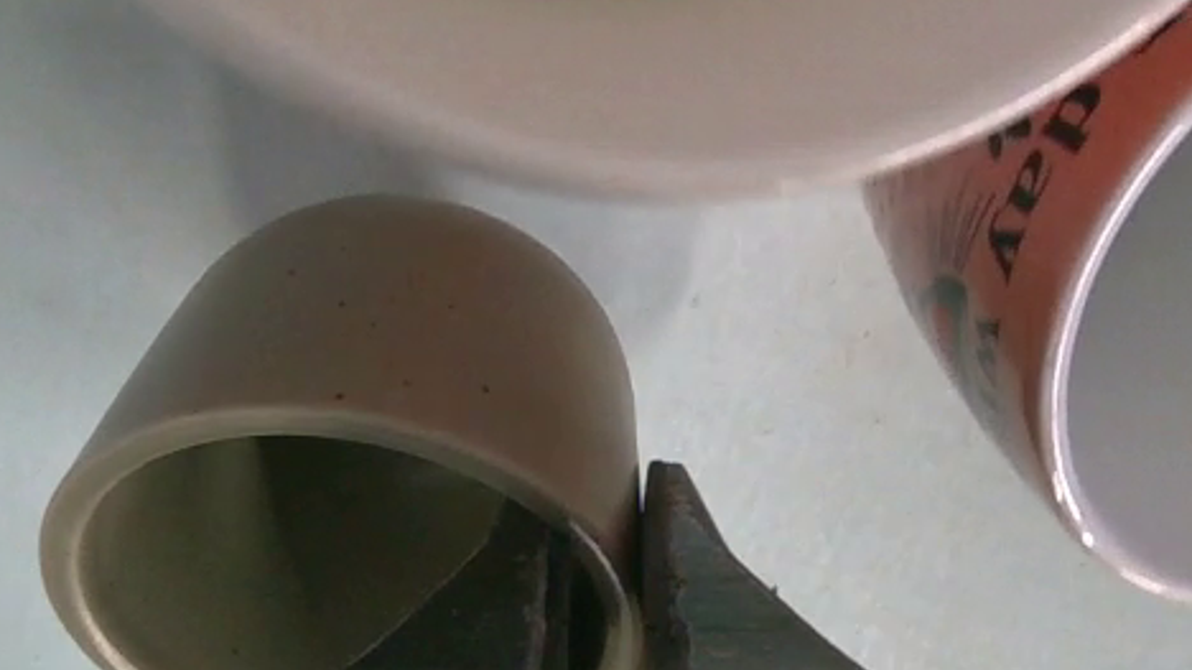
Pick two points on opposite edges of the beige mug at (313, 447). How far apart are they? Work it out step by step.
Real size ≈ 5.4 cm
Edge pixels: (106, 419), (636, 491)
Size in pixels = √((636 - 106)² + (491 - 419)²) = 535 px
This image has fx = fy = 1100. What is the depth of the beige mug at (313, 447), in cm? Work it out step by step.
Depth = focal length × real size / size in pixels = 1100 × 5.4 / 535 = 11.1 cm
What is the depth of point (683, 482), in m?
0.127
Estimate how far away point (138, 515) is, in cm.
12.2
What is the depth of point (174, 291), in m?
0.168
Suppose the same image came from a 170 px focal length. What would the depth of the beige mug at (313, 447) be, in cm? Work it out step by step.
Depth = focal length × real size / size in pixels = 170 × 5.4 / 535 = 1.7 cm
